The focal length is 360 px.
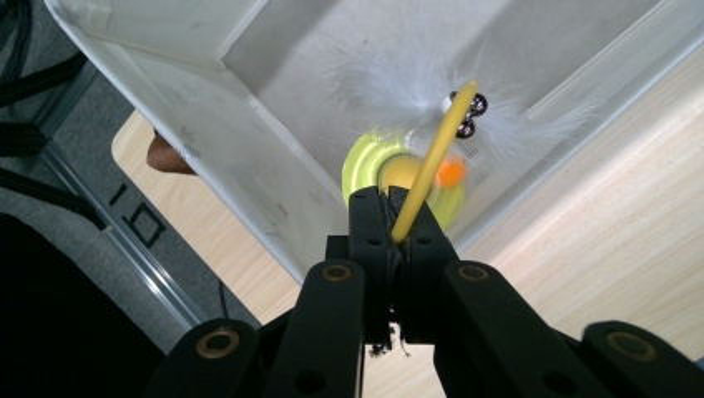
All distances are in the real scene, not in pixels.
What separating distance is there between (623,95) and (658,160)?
0.777ft

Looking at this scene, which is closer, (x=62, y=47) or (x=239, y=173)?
(x=239, y=173)

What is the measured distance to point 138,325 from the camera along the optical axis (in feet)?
3.77

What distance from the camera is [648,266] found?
0.35m

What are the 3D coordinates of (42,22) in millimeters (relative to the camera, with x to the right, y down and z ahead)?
(-1004, -575, 1162)

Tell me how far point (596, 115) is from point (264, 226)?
0.586 feet

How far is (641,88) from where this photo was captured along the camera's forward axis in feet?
0.51

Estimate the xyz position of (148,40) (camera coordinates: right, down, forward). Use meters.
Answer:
(-0.157, -0.123, 0.276)

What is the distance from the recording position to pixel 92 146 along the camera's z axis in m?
1.20

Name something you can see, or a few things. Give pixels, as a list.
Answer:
- round yellow toy (371, 161)
- thin yellow stick (432, 161)

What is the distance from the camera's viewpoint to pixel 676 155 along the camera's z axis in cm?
32.8

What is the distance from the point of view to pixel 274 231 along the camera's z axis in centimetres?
21.6

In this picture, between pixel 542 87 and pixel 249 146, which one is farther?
pixel 542 87

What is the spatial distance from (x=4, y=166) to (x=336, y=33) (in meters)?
1.42

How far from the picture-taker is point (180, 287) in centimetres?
121.8

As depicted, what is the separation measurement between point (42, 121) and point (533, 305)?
1.54 meters

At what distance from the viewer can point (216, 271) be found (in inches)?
17.53

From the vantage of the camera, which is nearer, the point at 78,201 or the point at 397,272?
the point at 397,272
